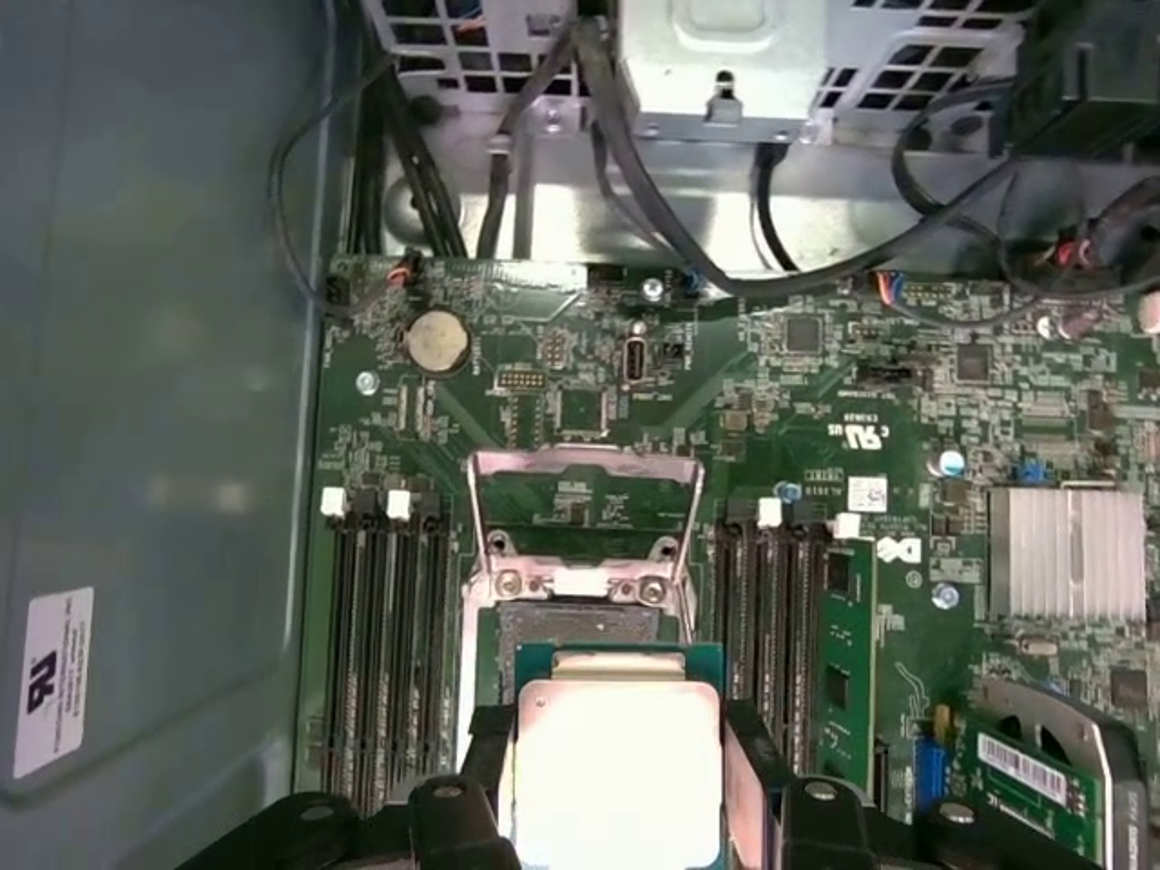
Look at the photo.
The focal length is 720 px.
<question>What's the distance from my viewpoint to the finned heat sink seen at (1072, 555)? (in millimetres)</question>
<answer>Somewhere near 225 mm.</answer>
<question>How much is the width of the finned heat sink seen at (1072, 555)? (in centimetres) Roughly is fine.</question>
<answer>It measures about 5 cm.</answer>
